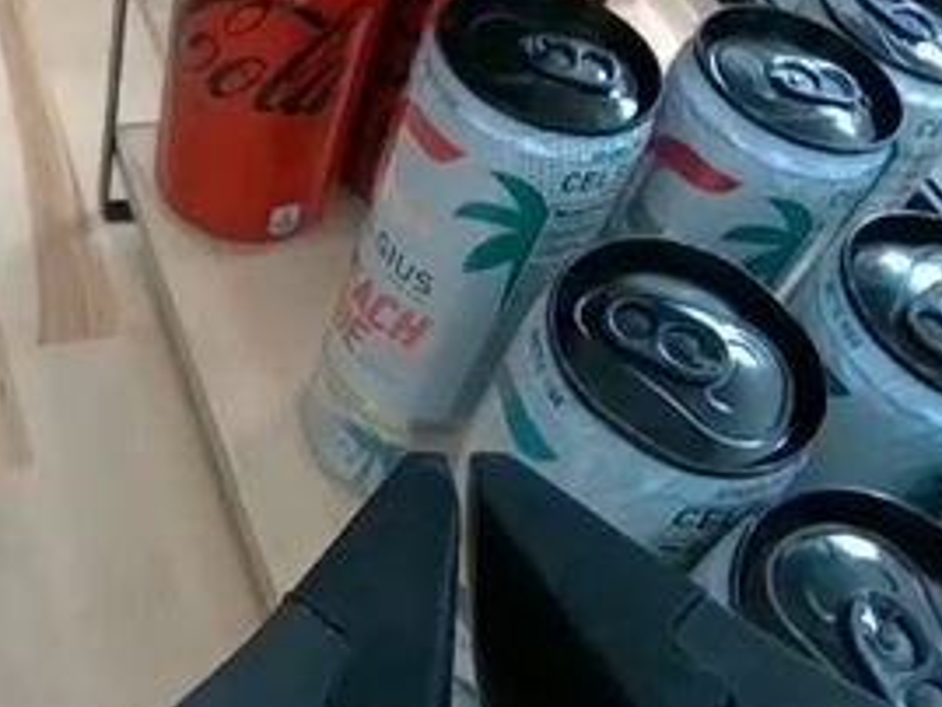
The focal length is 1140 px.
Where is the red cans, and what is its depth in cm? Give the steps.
Pixel: (274, 47)
Opposite edges: (173, 37), (360, 83)
Size in pixels = √((360 − 173)² + (83 − 37)²) = 193 px
Physical size ≈ 5.9 cm
Depth = focal length × physical size ÷ size in pixels = 1140 × 5.9 ÷ 193 = 34.8 cm
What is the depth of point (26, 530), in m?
0.372
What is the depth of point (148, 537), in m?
0.380
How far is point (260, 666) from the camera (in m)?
0.066
